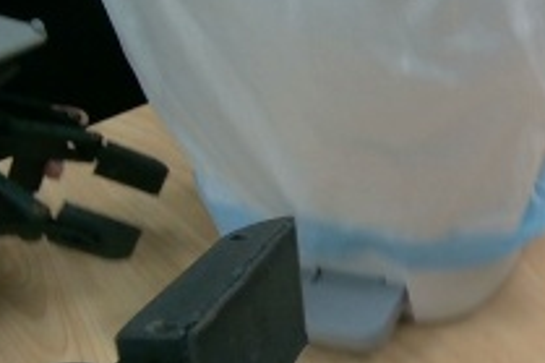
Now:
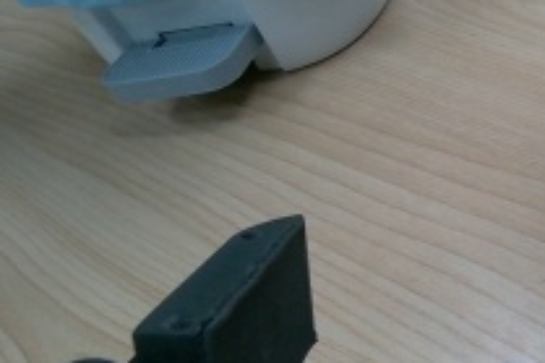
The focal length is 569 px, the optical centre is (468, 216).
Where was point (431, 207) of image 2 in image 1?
out of view
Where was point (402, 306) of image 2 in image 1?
out of view
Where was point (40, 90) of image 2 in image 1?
[188, 261]
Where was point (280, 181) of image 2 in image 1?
out of view
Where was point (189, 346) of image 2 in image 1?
on the gripper
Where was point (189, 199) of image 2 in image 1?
out of view
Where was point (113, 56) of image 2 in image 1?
hidden
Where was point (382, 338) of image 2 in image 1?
out of view
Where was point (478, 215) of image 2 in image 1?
out of view
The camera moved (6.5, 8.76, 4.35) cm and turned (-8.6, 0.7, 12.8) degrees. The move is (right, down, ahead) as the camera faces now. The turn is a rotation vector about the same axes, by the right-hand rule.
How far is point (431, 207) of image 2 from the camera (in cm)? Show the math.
Match in image 1: out of view, so can't triangulate
Estimated depth ≈ 20.4 cm
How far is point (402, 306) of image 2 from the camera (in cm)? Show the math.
Match in image 1: out of view, so can't triangulate
Estimated depth ≈ 17.9 cm
